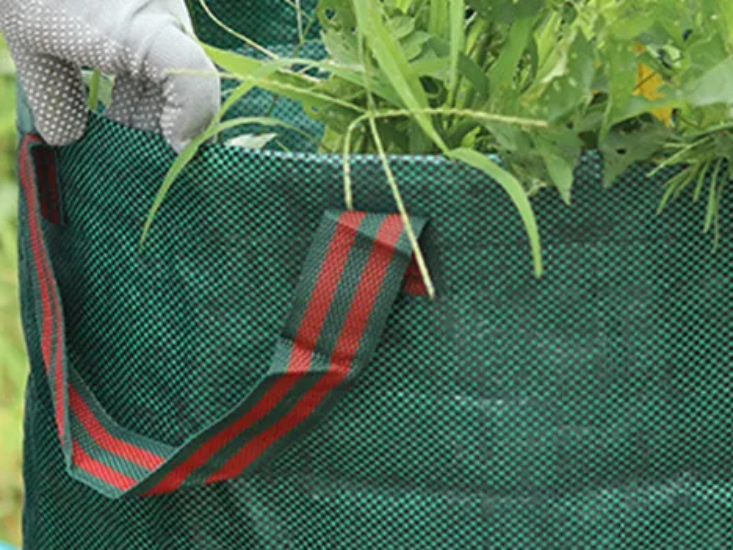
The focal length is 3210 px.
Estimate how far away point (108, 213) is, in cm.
138.4
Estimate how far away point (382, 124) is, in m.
1.33
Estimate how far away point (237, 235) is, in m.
1.30
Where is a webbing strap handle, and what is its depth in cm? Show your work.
Pixel: (274, 398)
Edges: (55, 408), (400, 292)
Span in the image = sqrt((400 - 55)^2 + (408 - 292)^2) = 364 px
Real span: about 14.7 cm
Distance = focal length * real span / span in the image = 3210 * 14.7 / 364 = 129.6 cm
